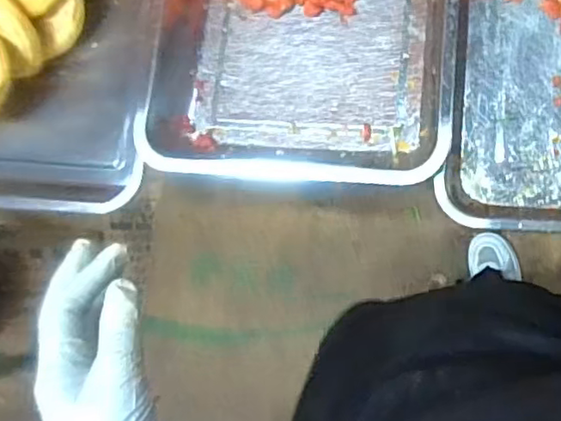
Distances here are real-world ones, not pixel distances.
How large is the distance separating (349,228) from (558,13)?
901 millimetres

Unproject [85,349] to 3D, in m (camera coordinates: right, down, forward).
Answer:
(-0.115, 0.083, 0.416)

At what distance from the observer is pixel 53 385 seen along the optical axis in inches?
15.79

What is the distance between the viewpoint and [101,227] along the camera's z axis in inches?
67.47

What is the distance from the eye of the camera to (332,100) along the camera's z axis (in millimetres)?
584

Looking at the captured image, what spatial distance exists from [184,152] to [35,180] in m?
0.212

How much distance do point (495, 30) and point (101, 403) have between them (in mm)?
443

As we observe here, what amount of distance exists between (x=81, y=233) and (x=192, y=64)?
120.5 cm

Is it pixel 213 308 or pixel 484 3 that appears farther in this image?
pixel 213 308

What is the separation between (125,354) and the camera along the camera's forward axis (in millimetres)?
399

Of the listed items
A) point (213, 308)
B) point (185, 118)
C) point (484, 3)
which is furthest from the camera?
point (213, 308)

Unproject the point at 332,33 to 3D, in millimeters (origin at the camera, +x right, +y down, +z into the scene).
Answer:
(54, -182, 594)

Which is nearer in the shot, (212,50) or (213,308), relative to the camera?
(212,50)

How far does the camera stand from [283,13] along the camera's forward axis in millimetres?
607

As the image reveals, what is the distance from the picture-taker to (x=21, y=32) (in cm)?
65.6

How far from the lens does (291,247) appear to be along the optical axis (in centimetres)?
148.5

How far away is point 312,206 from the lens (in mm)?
1447

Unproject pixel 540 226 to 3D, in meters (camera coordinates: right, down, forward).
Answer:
(0.223, 0.014, 0.481)

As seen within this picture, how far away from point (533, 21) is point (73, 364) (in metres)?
0.470

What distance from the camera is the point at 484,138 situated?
535 mm

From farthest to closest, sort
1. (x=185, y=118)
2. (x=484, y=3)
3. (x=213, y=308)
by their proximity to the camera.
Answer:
(x=213, y=308) → (x=185, y=118) → (x=484, y=3)

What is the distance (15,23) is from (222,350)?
1056 millimetres
